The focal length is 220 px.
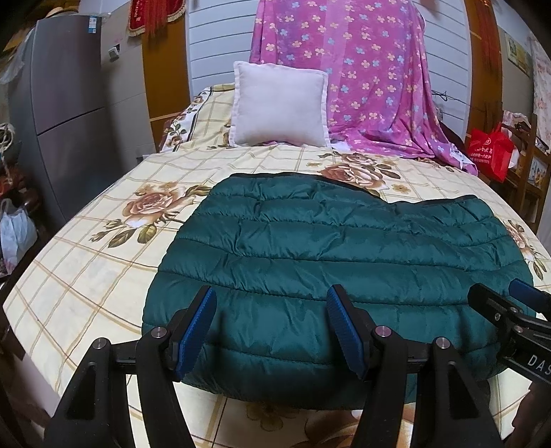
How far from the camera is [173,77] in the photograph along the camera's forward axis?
0.999 metres

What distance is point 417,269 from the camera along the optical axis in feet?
0.490

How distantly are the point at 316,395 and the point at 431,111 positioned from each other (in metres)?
1.183

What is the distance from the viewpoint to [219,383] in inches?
4.60

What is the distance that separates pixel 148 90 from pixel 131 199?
1084mm

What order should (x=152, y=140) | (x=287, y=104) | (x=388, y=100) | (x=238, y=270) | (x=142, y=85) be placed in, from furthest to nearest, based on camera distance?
(x=152, y=140) → (x=142, y=85) → (x=388, y=100) → (x=287, y=104) → (x=238, y=270)

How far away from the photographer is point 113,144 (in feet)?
4.173

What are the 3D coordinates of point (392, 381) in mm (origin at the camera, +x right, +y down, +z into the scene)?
(36, 47, 45)

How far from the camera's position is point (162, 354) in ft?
0.194

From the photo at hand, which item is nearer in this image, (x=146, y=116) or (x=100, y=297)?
(x=100, y=297)

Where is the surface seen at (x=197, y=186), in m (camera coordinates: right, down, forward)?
(-0.191, -0.094, 0.509)

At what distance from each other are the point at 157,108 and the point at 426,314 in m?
1.558

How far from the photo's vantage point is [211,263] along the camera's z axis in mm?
172

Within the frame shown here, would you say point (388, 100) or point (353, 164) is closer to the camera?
point (353, 164)

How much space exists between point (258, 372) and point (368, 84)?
1148mm

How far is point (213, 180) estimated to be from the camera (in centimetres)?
52.6

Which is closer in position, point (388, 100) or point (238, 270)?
point (238, 270)

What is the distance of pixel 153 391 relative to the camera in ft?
0.131

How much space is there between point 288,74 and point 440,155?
0.799 metres

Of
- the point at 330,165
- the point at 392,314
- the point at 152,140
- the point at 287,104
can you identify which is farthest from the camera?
the point at 152,140

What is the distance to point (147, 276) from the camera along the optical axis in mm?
271

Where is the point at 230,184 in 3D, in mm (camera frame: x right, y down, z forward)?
(-58, -51, 275)

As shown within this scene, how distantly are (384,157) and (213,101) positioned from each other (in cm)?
79.2
